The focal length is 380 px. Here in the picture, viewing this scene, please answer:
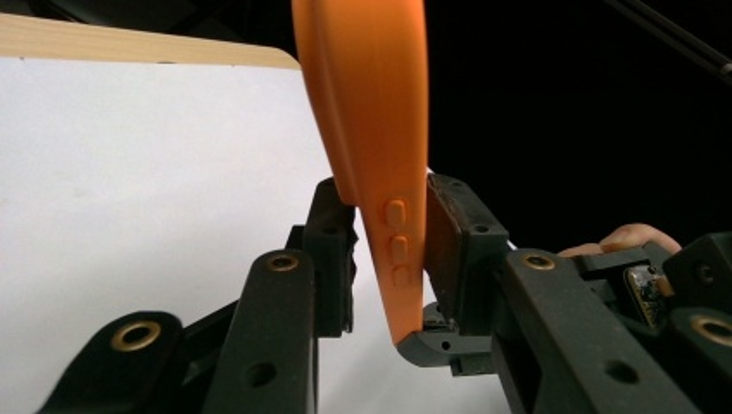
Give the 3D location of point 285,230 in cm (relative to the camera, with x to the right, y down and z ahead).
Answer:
(-6.6, 1.9, 31.3)

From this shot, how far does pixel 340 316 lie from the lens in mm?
83

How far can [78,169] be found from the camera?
0.813 ft

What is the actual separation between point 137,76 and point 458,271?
37.7 cm

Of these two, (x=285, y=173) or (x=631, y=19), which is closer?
(x=285, y=173)

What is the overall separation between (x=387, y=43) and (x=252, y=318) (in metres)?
0.049

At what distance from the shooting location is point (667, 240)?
0.591 ft

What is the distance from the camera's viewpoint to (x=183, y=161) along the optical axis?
0.305 m

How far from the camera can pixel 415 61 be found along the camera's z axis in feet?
0.209

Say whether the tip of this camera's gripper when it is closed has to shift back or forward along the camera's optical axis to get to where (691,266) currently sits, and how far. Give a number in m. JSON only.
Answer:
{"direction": "forward", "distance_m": 0.030}

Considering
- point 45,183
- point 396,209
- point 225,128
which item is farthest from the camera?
point 225,128

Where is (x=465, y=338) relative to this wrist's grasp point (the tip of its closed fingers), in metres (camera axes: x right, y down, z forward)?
(0.027, 0.046, 0.026)

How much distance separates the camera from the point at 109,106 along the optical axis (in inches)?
11.88

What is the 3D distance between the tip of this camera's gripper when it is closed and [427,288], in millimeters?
255

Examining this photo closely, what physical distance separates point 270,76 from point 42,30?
22.6cm

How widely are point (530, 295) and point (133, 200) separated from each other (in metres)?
0.268

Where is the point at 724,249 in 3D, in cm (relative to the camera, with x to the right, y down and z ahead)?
(12.7, 1.5, 13.2)

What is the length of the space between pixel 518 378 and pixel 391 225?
41 mm

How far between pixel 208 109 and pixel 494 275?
35.9cm

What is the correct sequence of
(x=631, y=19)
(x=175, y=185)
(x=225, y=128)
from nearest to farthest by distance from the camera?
1. (x=175, y=185)
2. (x=225, y=128)
3. (x=631, y=19)

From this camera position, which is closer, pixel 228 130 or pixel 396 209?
pixel 396 209

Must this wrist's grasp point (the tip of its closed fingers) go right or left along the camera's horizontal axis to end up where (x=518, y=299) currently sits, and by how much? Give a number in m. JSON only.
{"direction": "right", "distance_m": 0.018}

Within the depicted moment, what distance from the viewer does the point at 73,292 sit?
19.7 centimetres

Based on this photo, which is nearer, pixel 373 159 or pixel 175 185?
pixel 373 159

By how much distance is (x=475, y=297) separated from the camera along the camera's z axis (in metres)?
0.084

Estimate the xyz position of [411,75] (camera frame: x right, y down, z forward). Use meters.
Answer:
(0.008, -0.023, 0.065)

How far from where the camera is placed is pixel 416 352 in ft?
0.439
